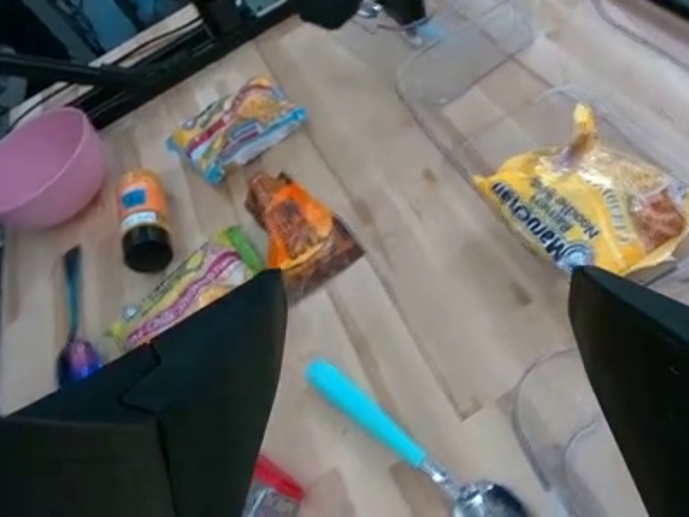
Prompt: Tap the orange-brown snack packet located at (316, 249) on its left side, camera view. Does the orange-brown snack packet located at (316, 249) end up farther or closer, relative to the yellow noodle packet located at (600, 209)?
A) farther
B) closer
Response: B

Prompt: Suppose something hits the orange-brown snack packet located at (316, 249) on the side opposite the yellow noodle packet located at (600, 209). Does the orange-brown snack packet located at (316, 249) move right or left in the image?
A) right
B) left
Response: A

